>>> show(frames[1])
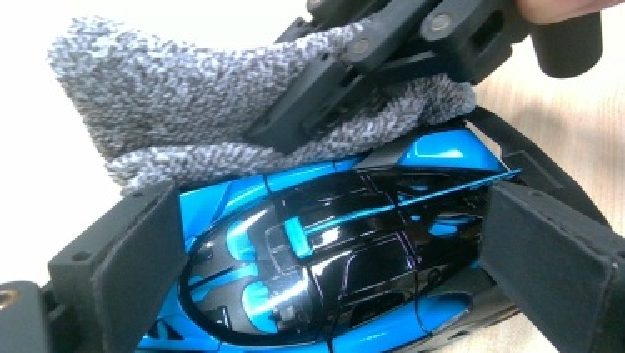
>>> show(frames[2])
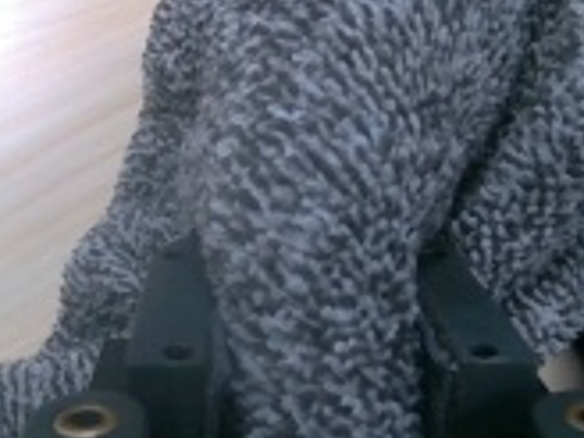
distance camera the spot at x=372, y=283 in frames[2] 0.082 m, roughly.
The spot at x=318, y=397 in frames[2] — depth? It's 0.076 m away.
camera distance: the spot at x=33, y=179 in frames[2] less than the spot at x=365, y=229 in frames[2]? nope
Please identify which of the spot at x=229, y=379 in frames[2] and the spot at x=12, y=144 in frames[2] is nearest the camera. The spot at x=229, y=379 in frames[2] is closer to the camera.
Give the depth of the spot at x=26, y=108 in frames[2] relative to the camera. It's 0.229 m away.
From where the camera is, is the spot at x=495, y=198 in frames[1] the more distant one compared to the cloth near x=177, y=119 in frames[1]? nope
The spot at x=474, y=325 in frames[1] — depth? The camera is 0.101 m from the spot at x=474, y=325 in frames[1].
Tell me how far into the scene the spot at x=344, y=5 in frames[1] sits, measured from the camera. The camera is 0.131 m from the spot at x=344, y=5 in frames[1].
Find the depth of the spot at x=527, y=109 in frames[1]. It's roughly 0.193 m from the lens.
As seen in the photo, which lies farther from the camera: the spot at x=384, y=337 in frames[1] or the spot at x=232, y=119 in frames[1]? The spot at x=232, y=119 in frames[1], it's more distant.
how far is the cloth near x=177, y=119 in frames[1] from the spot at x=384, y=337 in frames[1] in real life Around 0.084 m.
